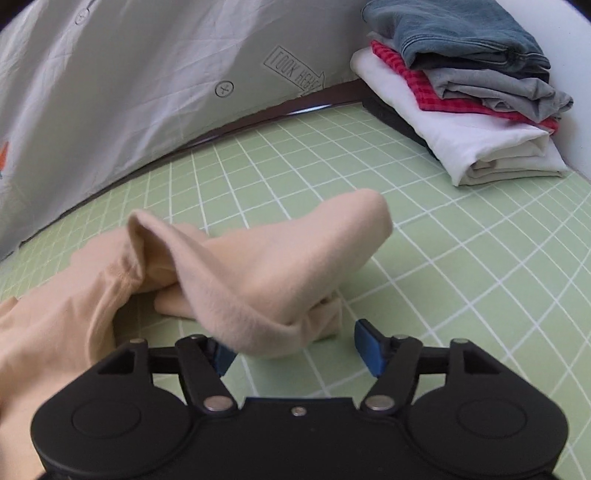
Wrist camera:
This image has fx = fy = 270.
Operator: The creased white sheet at (129, 92) from the pale green gridded mat at (424, 258), distance?
A. 10.9 inches B. 17.8 inches
Robot: B.
Operator: 8.4 inches: is the creased white sheet at (129, 92) farther than that from the camera?
A. Yes B. No
Robot: A.
Operator: From the camera, how far is the pale green gridded mat at (424, 258)?
A. 4.5 inches B. 7.8 inches
Robot: B.
Operator: Give me the direct distance from the spot at (204, 193) to the spot at (152, 296).
A. 3.3 inches B. 5.9 inches C. 10.6 inches D. 19.0 inches
Robot: B.
Operator: Say the depth of the spot at (410, 182).
A. 1.6 inches B. 10.7 inches C. 5.6 inches D. 3.0 inches
Robot: B.
Operator: Pick the nearer of the spot at (185, 313) and the spot at (204, 193).
A. the spot at (204, 193) B. the spot at (185, 313)
Robot: B.
Operator: Using depth, how far is the spot at (416, 256) from the spot at (444, 287)?
A. 0.8 inches B. 2.4 inches C. 4.2 inches D. 1.4 inches
Robot: D.
Operator: What's the depth of the spot at (444, 287) in this frame?
A. 21.5 inches B. 14.8 inches C. 10.2 inches D. 7.0 inches
Robot: D.
